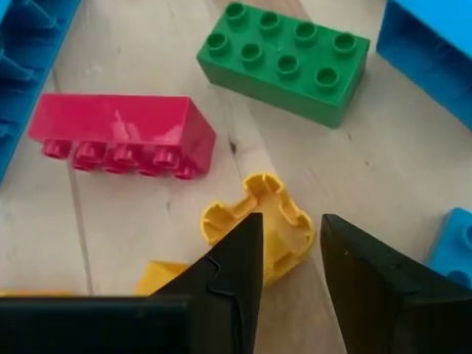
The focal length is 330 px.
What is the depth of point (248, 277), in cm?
7.1
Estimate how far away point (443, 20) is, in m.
0.112
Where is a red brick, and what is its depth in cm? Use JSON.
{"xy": [119, 134], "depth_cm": 12.3}
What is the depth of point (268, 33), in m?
0.135
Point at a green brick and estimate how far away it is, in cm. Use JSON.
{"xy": [283, 61], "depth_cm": 13.1}
